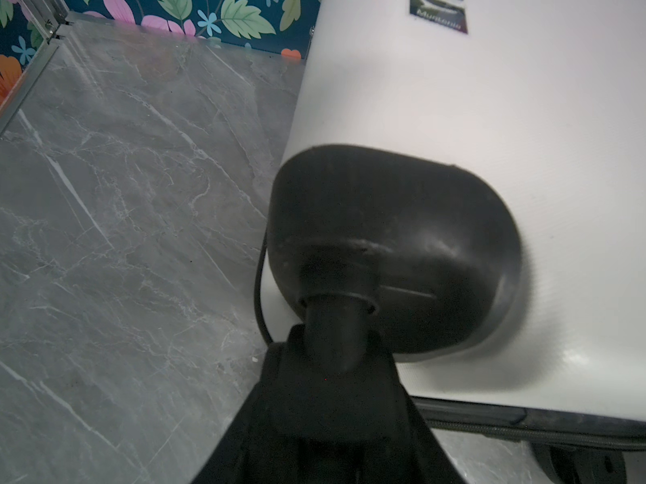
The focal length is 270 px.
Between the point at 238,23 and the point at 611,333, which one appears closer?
the point at 611,333

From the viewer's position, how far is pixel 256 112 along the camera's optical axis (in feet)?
1.221

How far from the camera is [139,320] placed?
0.257 metres

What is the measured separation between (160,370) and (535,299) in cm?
28.0

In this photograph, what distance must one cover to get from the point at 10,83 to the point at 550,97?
597 mm

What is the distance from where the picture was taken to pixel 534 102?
11.2cm

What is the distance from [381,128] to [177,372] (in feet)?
0.847

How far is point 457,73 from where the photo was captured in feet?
0.362

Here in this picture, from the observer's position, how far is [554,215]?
3.63 inches

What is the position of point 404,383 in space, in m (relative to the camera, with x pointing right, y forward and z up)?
(0.035, 0.114, -0.057)

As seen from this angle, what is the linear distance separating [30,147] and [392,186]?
421 mm

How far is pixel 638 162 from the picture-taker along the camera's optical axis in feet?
0.358

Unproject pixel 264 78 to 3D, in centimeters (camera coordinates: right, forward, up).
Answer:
(-8.4, 39.8, 22.2)

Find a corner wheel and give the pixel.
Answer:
[333, 322]

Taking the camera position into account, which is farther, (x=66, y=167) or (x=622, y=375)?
(x=66, y=167)

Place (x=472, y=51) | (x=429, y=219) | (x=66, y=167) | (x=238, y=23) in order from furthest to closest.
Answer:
(x=238, y=23)
(x=66, y=167)
(x=472, y=51)
(x=429, y=219)

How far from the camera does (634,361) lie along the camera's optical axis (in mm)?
82

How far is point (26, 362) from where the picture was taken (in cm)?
23.4
